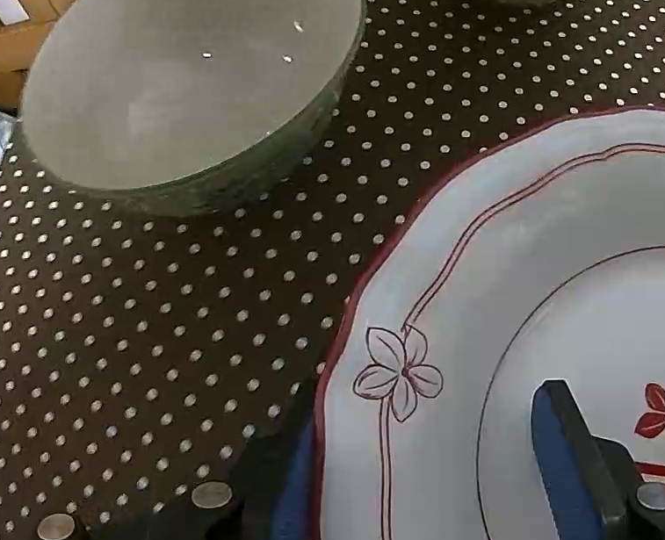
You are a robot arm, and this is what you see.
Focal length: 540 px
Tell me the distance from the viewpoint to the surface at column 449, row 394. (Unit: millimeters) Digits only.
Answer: 115
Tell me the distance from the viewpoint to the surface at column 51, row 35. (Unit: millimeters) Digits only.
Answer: 174
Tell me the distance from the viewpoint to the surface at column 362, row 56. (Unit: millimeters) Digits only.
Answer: 240
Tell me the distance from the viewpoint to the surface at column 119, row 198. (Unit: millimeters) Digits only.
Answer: 143
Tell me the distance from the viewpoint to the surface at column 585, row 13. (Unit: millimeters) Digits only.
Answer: 238
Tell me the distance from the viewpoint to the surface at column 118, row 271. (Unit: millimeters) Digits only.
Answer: 214
